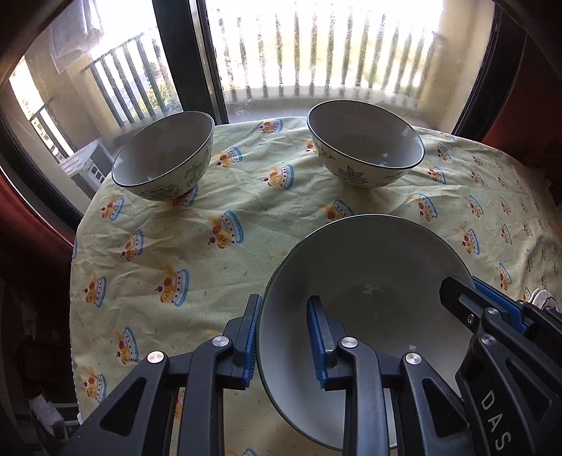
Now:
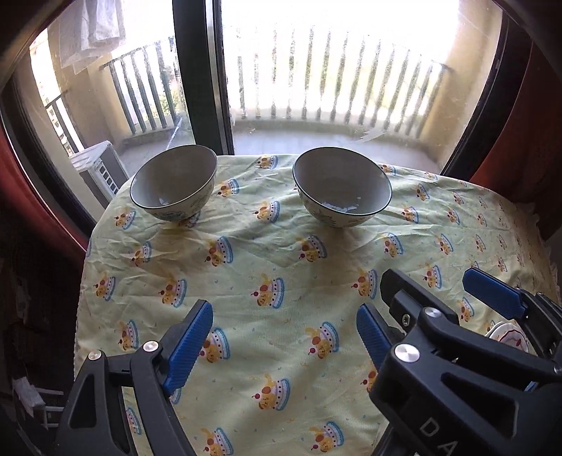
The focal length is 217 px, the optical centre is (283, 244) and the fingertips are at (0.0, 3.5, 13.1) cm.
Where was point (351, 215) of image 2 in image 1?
[389, 168]
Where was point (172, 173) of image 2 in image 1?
[161, 148]
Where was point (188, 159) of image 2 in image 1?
[178, 129]
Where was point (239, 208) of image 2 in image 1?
[244, 177]
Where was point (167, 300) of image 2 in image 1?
[166, 298]
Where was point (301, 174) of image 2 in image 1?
[319, 128]
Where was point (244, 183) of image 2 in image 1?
[247, 150]
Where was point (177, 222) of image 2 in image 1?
[171, 201]
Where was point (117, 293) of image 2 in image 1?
[109, 296]
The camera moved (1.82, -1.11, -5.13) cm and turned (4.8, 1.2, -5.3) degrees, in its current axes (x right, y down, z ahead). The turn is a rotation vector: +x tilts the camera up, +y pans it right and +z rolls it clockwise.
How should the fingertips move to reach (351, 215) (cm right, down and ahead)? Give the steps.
In image 1: (389, 168)
Lens distortion: too large to triangulate
Depth by eye ≈ 21.3 cm
Right of the camera ≈ 7.0 cm
Down from the camera ≈ -3.0 cm
From the fingertips = (right, down, depth) - fingertips = (7.0, -3.0, 21.3) - (0.0, 3.5, 13.1) = (7.0, -6.5, 8.2) cm
Between the fingers? no
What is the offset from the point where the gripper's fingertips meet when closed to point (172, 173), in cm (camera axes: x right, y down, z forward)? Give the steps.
In image 1: (161, 148)
Lens distortion: too large to triangulate
Depth by eye ≈ 27.6 cm
Right of the camera ≈ -16.2 cm
Down from the camera ≈ -10.5 cm
From the fingertips = (right, down, depth) - fingertips = (-16.2, -10.5, 27.6) - (0.0, 3.5, 13.1) = (-16.2, -14.0, 14.5) cm
Between the fingers? no
